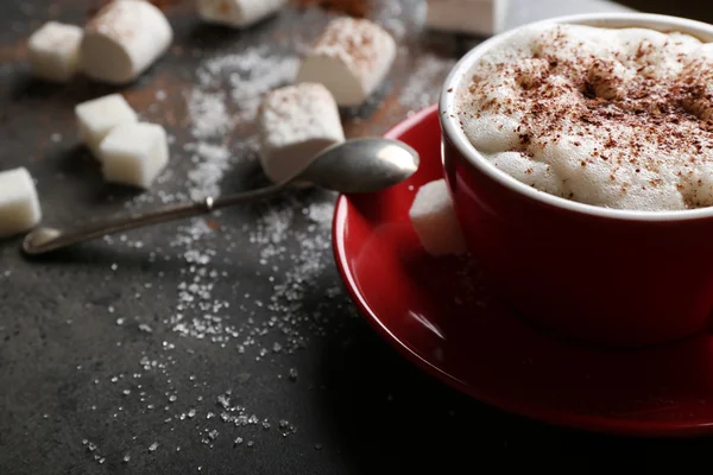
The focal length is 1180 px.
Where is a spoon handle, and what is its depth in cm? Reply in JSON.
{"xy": [137, 220], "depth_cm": 35.7}
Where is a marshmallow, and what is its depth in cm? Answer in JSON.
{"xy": [349, 59], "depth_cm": 40.4}
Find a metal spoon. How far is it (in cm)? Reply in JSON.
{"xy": [322, 173], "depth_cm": 34.4}
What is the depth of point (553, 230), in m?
0.278
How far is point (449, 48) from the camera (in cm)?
44.3
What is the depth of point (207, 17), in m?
0.464
